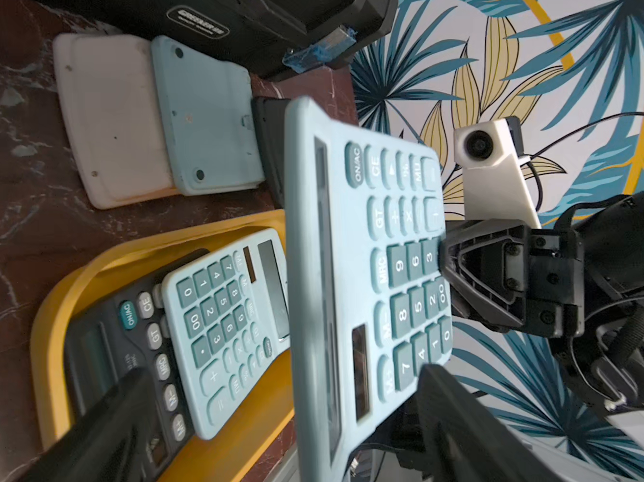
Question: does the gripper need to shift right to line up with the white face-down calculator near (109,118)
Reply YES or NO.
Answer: NO.

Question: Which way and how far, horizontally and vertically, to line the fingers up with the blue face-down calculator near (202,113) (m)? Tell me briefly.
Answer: Adjust 0.069 meters to the left and 0.023 meters up.

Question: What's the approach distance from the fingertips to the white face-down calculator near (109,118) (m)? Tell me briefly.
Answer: Around 0.169 meters to go.

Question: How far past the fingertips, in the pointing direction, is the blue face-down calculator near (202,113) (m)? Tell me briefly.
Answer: Looks like 0.210 meters.

